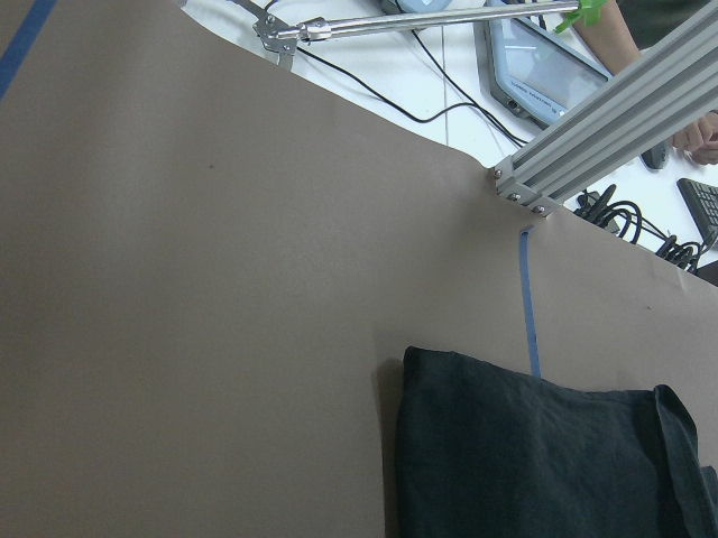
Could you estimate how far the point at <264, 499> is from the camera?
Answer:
Close to 267 millimeters.
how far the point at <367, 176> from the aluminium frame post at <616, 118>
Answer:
194 millimeters or so.
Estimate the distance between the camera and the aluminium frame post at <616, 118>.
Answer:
Roughly 396 millimeters from the viewpoint.
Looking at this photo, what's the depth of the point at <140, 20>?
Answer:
Approximately 351 millimeters.
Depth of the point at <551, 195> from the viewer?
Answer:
Close to 477 millimeters.
